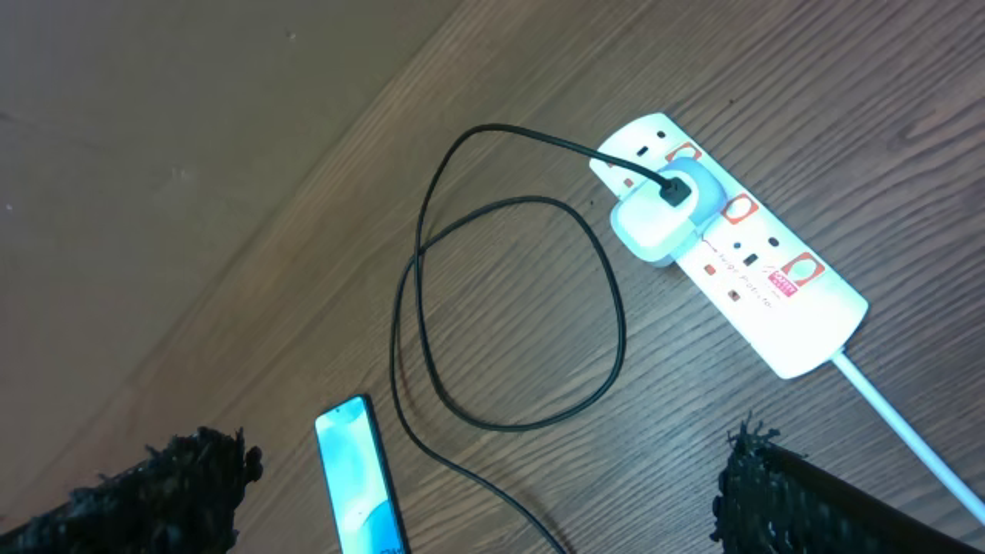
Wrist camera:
How far left/right must the TCP travel to sit in line with the phone? Give it in cm.
=> Left: 13.6 cm.
Given the gripper's current pointing direction, how far ahead of the fingertips is the phone? Give it in cm.
=> 29.9 cm.
